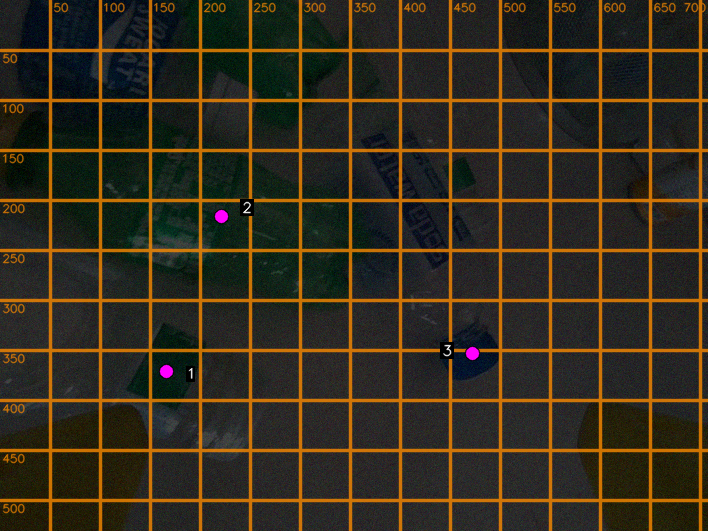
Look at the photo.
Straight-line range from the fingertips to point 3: 15.7 cm.
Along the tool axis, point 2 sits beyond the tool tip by 9.1 cm.
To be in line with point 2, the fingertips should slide 5.4 cm left.
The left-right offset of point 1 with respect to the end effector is 6.9 cm left.
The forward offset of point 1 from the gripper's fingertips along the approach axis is 5.2 cm.
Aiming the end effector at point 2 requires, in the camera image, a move up.
